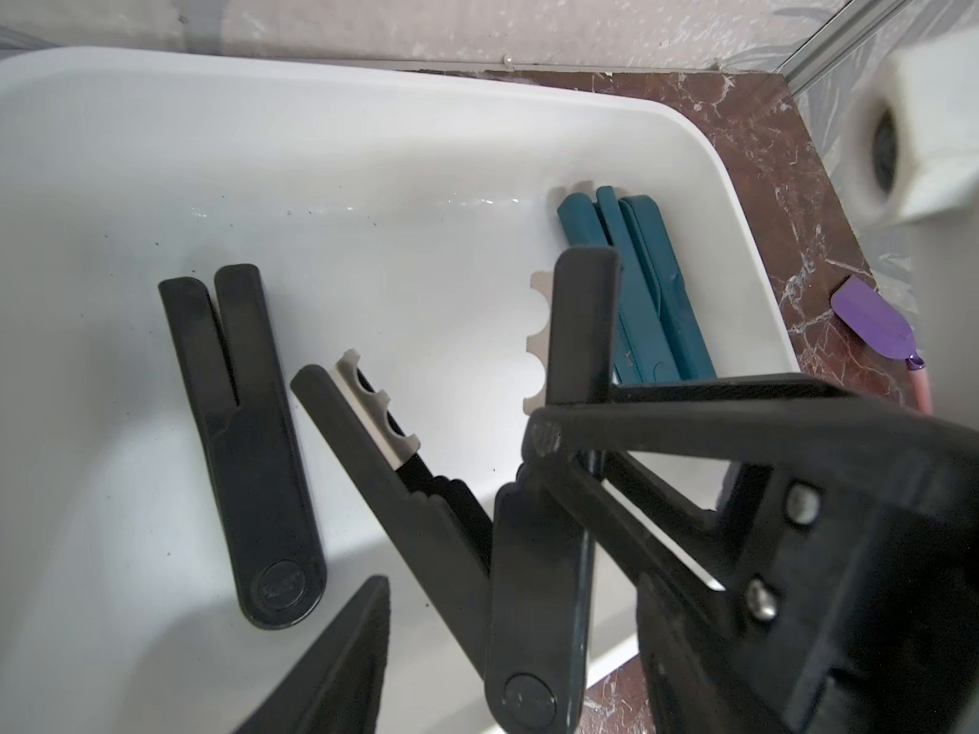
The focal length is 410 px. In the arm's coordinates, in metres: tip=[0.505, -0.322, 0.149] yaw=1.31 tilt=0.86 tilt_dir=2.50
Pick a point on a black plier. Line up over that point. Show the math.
Black plier: pixel (537, 573)
Where the gripper would land: (486, 584)
Offset right in the image ≈ 0.012 m
Offset up in the image ≈ 0.003 m
Image right, in the arm's axes = (cos(yaw), sin(yaw)) = (cos(1.31), sin(1.31)) = (0.258, 0.966)
Image up, in the arm's axes = (-sin(yaw), cos(yaw)) = (-0.966, 0.258)
Move = offset right × image right + offset up × image up = 0.012 × (0.258, 0.966) + 0.003 × (-0.966, 0.258) = (0.000, 0.012) m
Goal = tip + move = (0.505, -0.322) + (0.000, 0.012) = (0.505, -0.310) m
Distance to move = √(0.000² + 0.012²) = 0.012 m
Lined up before moving (within 0.02 m)? 0.012 < 0.02, so yes
